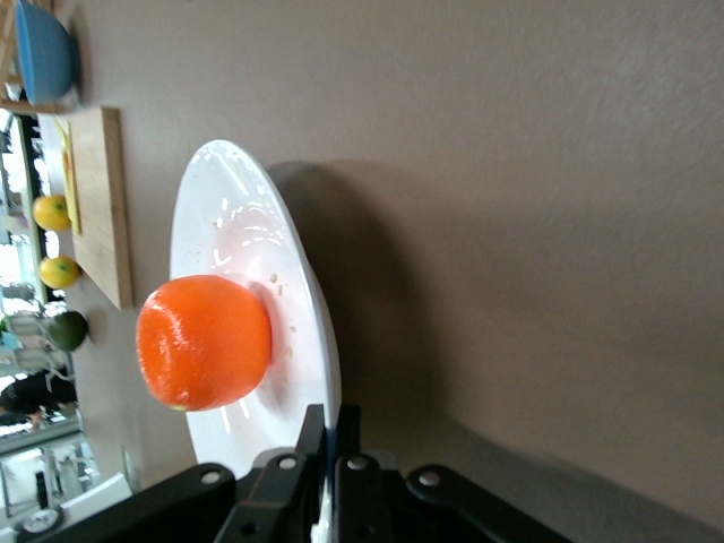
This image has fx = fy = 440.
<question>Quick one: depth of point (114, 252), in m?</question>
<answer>~0.510 meters</answer>
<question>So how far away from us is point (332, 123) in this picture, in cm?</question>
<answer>~19.2 centimeters</answer>
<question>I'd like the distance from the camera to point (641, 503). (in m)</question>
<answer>~0.112 meters</answer>
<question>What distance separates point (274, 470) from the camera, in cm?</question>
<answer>~11.6 centimeters</answer>
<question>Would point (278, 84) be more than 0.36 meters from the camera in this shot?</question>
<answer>no</answer>
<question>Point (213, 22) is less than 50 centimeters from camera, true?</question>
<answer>yes</answer>
